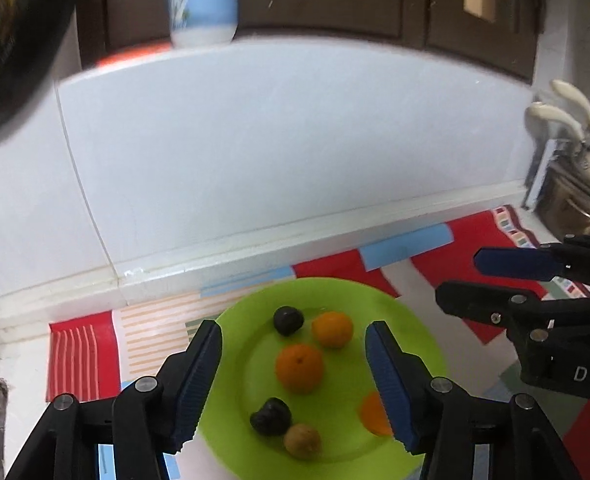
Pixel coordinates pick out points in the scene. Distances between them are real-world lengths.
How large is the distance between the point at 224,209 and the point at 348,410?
214 millimetres

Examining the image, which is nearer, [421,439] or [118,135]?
[421,439]

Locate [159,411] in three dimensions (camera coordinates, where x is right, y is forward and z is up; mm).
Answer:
(-37, 66, -47)

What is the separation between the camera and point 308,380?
0.712 ft

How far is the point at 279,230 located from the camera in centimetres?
32.5

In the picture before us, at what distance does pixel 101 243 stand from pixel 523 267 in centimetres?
33.7

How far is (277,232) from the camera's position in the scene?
0.325 meters

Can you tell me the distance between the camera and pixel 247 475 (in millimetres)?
159

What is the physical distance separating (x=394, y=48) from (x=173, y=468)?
0.458 m

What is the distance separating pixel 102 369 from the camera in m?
0.229

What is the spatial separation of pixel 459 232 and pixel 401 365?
15.12 inches

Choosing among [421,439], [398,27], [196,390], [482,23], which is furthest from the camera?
[482,23]

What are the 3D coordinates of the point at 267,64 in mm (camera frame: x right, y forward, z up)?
(-22, 218, 145)

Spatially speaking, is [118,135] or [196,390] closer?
[196,390]

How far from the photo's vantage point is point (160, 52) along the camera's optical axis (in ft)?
0.618

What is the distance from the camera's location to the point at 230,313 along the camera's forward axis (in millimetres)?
274

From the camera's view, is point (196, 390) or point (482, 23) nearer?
point (196, 390)

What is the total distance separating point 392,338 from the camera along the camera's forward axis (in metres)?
0.101

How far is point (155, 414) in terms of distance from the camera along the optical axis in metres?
0.065

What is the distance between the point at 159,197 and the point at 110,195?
46 mm

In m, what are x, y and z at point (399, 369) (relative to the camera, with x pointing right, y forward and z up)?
(0.033, 0.084, -0.040)

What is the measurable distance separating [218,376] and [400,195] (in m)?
0.298

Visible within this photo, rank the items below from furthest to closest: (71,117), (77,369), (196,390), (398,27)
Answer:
(398,27) > (77,369) > (71,117) > (196,390)
